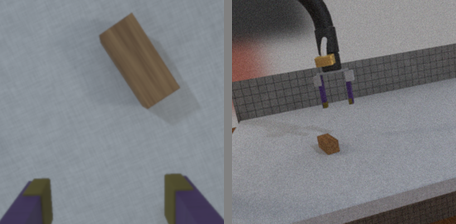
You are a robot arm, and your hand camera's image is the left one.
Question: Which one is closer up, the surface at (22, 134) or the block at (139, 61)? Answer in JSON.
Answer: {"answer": "block at (139, 61)"}

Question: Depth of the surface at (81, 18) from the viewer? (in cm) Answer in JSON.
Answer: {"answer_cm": 20.2}

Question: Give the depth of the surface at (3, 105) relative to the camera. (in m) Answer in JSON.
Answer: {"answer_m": 0.211}

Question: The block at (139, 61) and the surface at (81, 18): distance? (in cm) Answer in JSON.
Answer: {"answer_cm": 7.5}

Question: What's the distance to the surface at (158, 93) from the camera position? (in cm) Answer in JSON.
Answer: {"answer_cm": 17.8}

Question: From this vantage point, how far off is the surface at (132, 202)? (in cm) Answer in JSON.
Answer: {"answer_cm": 22.4}

